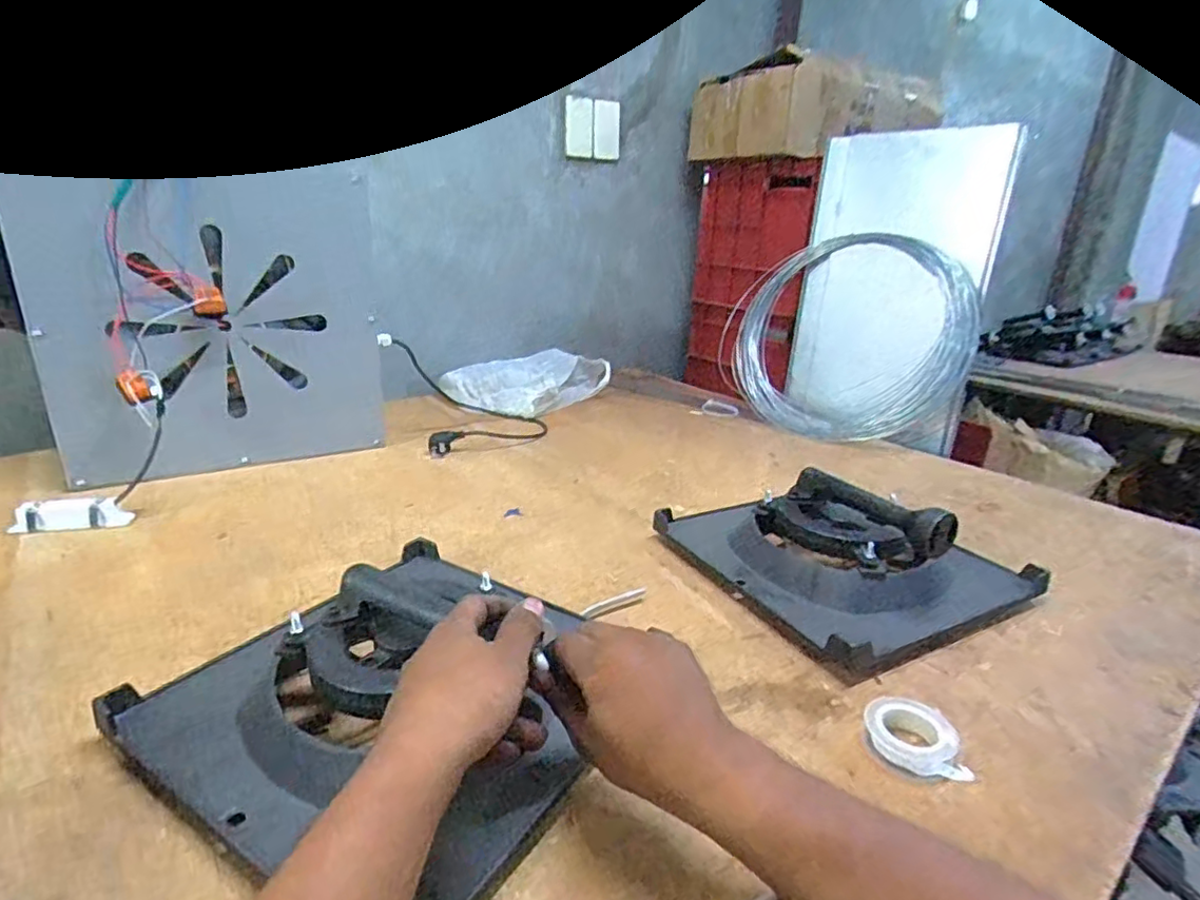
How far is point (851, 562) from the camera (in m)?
0.633
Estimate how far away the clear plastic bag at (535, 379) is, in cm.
133.0
